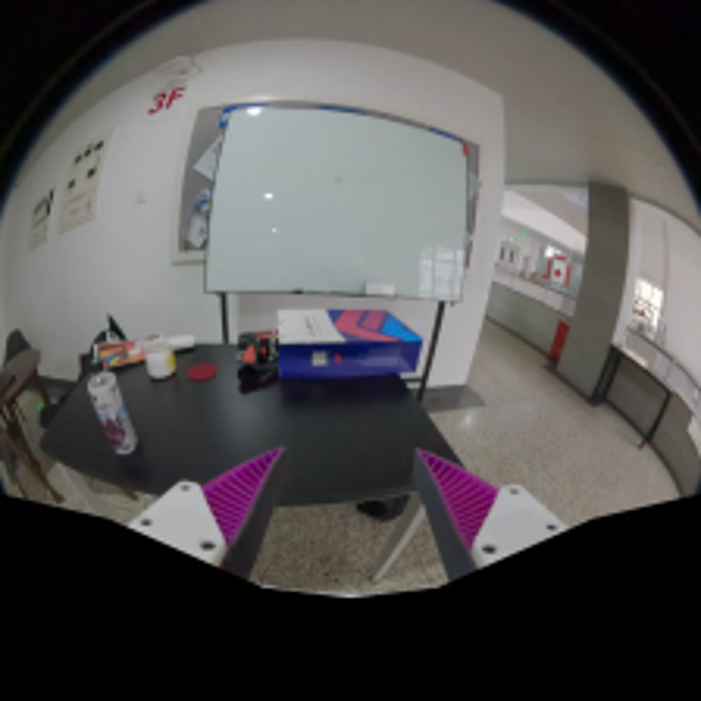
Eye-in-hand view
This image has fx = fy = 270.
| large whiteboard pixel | (339, 195) |
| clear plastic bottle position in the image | not in this picture |
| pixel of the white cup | (161, 361) |
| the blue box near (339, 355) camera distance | 736 millimetres |
